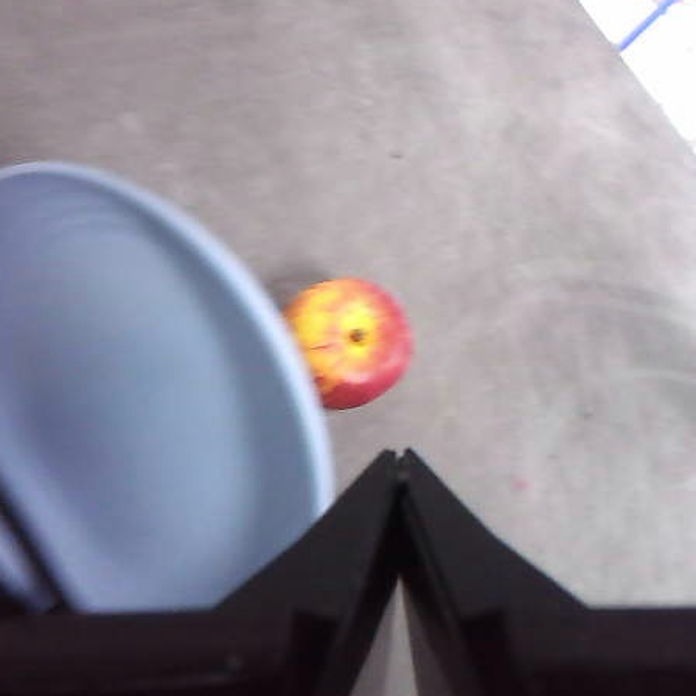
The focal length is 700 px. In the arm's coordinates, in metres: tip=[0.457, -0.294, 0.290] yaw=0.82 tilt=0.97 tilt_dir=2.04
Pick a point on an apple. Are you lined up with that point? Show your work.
Apple: pixel (348, 325)
Spot straight below the gripper: (147, 655)
Gap right in the image ~ 0.069 m
Gap up in the image ~ 0.162 m
Image right, in the arm's axes = (cos(yaw), sin(yaw)) = (cos(0.82), sin(0.82)) = (0.682, 0.731)
Image up, in the arm's axes = (-sin(yaw), cos(yaw)) = (-0.731, 0.682)
Move = gap right * image right + gap up * image up = 0.069 * (0.682, 0.731) + 0.162 * (-0.731, 0.682) = (-0.071, 0.161) m
New position = tip + move = (0.457, -0.294) + (-0.071, 0.161) = (0.386, -0.133) m
Distance to move = sqrt((-0.071)**2 + 0.161**2) = 0.176 m
Lined up (within 0.02 m)? 0.176 >= 0.02, so no
